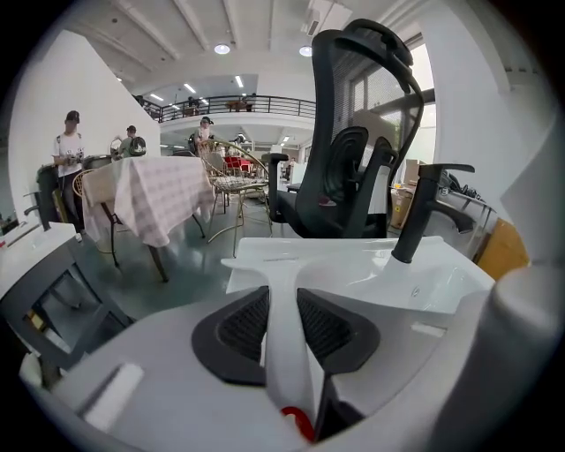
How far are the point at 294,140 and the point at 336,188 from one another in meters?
5.525

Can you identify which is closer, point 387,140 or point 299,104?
point 387,140

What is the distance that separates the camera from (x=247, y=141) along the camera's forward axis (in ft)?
16.035

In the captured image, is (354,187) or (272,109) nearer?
(354,187)

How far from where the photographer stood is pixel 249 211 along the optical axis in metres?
1.834

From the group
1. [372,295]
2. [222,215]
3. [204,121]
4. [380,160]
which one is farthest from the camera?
[204,121]

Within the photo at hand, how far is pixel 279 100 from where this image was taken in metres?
4.147

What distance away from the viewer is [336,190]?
0.426 m

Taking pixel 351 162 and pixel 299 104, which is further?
pixel 299 104

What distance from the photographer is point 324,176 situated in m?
0.392

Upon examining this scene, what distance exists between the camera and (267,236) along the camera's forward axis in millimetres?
1265

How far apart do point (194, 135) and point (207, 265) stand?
8.973ft

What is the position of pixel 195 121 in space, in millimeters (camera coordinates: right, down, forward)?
(-3454, -4139, 4035)

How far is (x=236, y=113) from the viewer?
4151mm

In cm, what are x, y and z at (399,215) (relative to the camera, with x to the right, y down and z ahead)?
(182.9, -12.4, 167.1)

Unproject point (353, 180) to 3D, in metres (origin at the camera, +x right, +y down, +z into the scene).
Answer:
(0.232, -0.140, 0.388)

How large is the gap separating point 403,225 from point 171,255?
2.884m

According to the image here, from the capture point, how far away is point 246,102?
4.152 metres

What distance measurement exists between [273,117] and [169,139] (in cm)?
448.5

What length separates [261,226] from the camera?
1442 millimetres

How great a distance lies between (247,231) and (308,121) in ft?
17.434

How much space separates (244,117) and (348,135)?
5715mm

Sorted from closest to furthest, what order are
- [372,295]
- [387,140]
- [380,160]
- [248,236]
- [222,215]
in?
[372,295], [380,160], [387,140], [248,236], [222,215]
